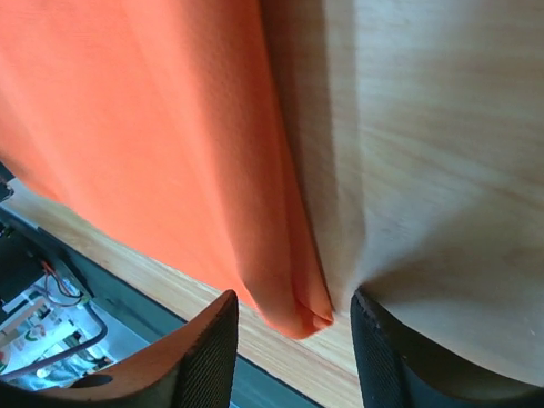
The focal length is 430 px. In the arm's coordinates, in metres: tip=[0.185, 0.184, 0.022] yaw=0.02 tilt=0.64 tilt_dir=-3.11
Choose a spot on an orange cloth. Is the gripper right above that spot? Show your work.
Orange cloth: at (122, 96)
Going straight down, the gripper lands at: (296, 302)
Error right in the image ≈ -0.071 m
Error up in the image ≈ 0.053 m
Image right, in the arm's axes = (cos(yaw), sin(yaw)) = (cos(0.02), sin(0.02)) = (1.000, 0.020)
Image up, in the arm's axes = (-sin(yaw), cos(yaw)) = (-0.020, 1.000)
Move = error right × image right + error up × image up = -0.071 × (1.000, 0.020) + 0.053 × (-0.020, 1.000) = (-0.072, 0.052) m
Target = tip + move = (0.185, 0.184) + (-0.072, 0.052) = (0.113, 0.236) m
Distance to move = √((-0.072)² + 0.052²) = 0.089 m
Lined up (within 0.02 m)? 0.089 ≥ 0.02, so no
